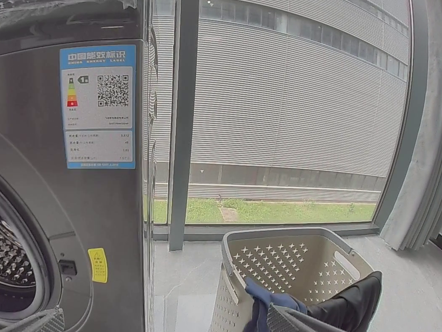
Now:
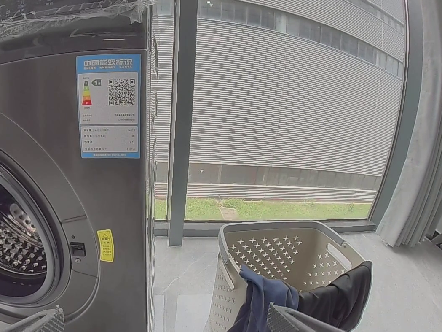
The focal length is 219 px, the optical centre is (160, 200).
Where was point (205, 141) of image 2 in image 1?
[204, 141]
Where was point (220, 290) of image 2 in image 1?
[223, 302]
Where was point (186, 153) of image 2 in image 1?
[187, 153]
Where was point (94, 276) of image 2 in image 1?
[86, 295]
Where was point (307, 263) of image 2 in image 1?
[313, 271]
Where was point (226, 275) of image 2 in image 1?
[230, 287]
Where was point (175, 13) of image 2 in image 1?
[176, 10]
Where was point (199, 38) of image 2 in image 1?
[200, 37]
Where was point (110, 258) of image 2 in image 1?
[103, 279]
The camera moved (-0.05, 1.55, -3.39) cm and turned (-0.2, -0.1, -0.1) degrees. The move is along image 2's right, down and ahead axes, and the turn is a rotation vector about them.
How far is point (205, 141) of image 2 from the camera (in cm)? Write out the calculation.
Same point in image 1: (204, 141)
Lens distortion: small
Corrected for the turn = (204, 141) rotated by (0.2, 0.1, 0.1) degrees = (205, 140)
Shift in y = 140 - 141 = -1 px, too small to triangulate
Depth by eye ≈ 102.2 cm
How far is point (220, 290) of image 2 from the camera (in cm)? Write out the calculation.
Same point in image 1: (223, 302)
Lens distortion: too large to triangulate
Depth by eye ≈ 57.1 cm
